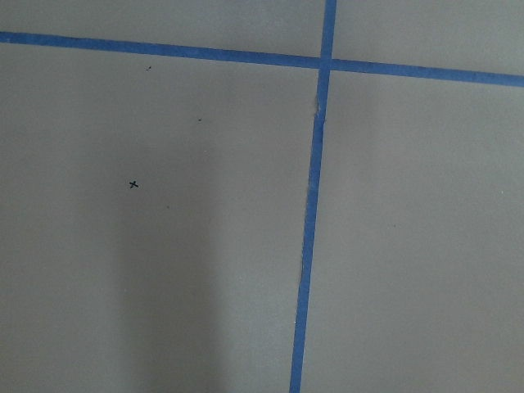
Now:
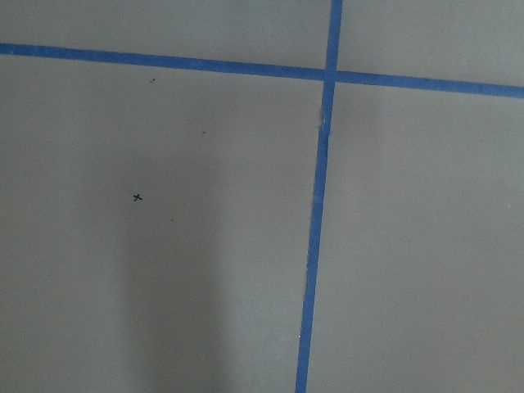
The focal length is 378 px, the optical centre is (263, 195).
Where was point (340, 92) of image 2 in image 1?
[335, 80]
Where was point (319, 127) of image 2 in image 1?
[314, 114]
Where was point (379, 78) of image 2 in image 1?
[373, 66]
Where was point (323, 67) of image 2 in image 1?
[319, 55]
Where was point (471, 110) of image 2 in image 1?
[464, 98]
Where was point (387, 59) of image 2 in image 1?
[382, 47]
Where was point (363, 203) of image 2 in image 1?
[357, 190]
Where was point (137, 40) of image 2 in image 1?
[134, 28]
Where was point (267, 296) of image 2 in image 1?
[262, 283]
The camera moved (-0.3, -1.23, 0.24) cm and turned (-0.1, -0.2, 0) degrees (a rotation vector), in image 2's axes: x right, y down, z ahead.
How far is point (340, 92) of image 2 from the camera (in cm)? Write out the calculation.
In image 1: (335, 80)
Lens distortion: small
Corrected for the turn = (335, 80) rotated by (0.1, 0.2, 0) degrees = (336, 79)
Disparity in y = 79 − 92 = -13 px
Pixels from centre = 79 − 195 = -116 px
Depth = (focal length × move down − pixels from centre × move ahead) / disparity = (378 × (-1.23) − (-116) × 0.24) / (-13) = (-464.94 − (-27.84)) / (-13) = -437.1 / (-13) = 33.6 cm
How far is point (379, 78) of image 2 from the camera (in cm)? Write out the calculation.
In image 1: (373, 66)
Lens distortion: small
Corrected for the turn = (373, 66) rotated by (0.1, 0.2, 0) degrees = (374, 65)
Disparity in y = 65 − 78 = -13 px
Pixels from centre = 65 − 195 = -130 px
Depth = (focal length × move down − pixels from centre × move ahead) / disparity = (378 × (-1.23) − (-130) × 0.24) / (-13) = (-464.94 − (-31.2)) / (-13) = -433.74 / (-13) = 33.4 cm
